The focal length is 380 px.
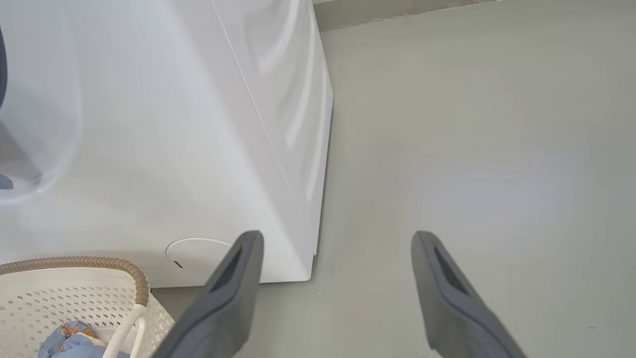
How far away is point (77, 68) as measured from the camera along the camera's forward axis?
25.5 centimetres

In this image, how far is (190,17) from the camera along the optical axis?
0.774ft

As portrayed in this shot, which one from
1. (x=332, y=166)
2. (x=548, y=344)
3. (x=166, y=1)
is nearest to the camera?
(x=166, y=1)

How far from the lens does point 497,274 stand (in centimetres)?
43.1

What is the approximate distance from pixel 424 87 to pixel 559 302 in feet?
1.473

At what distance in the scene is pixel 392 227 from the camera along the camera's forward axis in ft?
1.674

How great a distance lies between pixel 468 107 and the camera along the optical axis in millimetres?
649

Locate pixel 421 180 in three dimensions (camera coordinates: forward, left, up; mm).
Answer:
(556, -152, -3)

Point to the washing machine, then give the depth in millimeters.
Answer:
(158, 97), 264 millimeters

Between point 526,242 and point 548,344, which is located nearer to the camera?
point 548,344

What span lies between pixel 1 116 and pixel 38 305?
27.5 cm

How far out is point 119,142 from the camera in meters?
0.302

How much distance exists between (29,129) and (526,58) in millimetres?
776

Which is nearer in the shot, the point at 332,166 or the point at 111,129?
the point at 111,129

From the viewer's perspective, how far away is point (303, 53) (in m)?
0.510

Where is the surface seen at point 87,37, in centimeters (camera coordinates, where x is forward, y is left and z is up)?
(23.5, 14.4, 8.8)

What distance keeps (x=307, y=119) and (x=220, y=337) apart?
444 millimetres

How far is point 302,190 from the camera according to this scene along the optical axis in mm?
449
